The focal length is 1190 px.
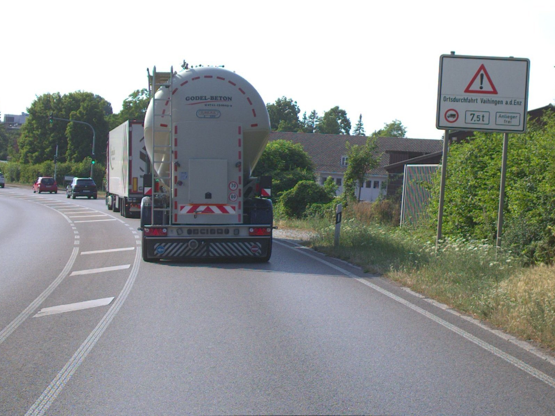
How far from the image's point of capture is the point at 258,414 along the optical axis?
793 centimetres

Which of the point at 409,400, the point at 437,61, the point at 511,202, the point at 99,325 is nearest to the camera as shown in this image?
the point at 409,400

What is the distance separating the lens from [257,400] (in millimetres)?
8459

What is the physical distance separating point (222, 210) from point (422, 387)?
13.4 m

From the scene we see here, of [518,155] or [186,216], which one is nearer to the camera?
[186,216]

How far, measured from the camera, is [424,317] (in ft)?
45.6

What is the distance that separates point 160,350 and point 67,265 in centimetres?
1155

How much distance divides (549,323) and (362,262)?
37.1ft

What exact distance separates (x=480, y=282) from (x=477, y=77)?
15.8 ft

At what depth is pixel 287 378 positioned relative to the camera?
939 centimetres

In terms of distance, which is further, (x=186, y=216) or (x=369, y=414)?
(x=186, y=216)

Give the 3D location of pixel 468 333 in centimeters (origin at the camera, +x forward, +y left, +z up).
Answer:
(1245, -200, -131)

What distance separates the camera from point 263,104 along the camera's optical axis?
22932mm

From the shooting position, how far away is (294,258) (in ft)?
80.9

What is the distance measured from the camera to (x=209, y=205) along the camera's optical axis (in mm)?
22226

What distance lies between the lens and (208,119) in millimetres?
22561

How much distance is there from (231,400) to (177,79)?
15.9 metres

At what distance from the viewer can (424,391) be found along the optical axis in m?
8.88

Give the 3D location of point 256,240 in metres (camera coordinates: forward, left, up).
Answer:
(22.36, 0.39, -0.60)

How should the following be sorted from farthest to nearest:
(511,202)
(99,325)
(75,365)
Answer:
(511,202)
(99,325)
(75,365)

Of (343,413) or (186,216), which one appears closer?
(343,413)

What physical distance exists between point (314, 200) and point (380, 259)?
26438 mm

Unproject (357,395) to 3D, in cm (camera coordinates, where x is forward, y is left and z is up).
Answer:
(866, -58, -136)
